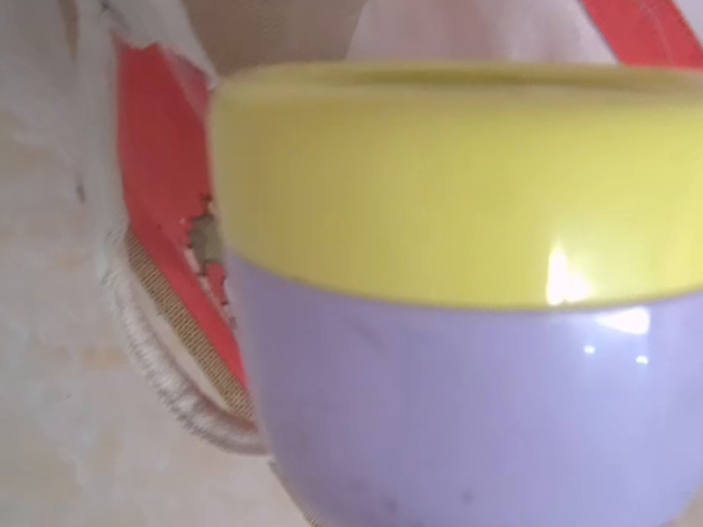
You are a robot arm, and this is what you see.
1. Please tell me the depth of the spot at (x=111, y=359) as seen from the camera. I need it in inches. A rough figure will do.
14 in
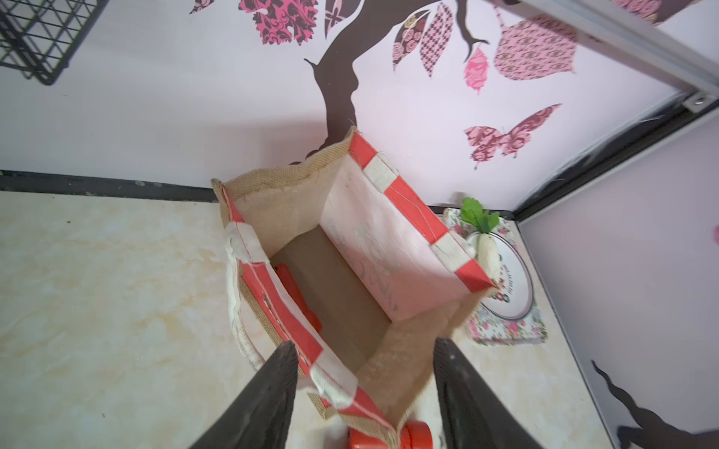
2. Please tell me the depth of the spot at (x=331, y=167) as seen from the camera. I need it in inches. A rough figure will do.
13 in
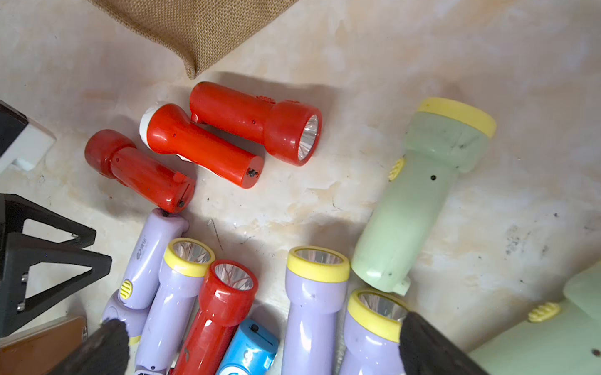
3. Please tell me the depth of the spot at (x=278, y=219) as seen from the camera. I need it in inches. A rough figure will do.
10 in
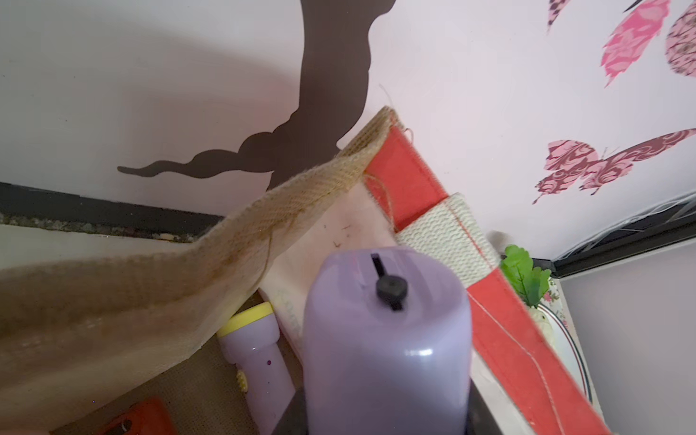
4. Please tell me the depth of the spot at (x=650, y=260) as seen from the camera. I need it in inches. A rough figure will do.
21 in
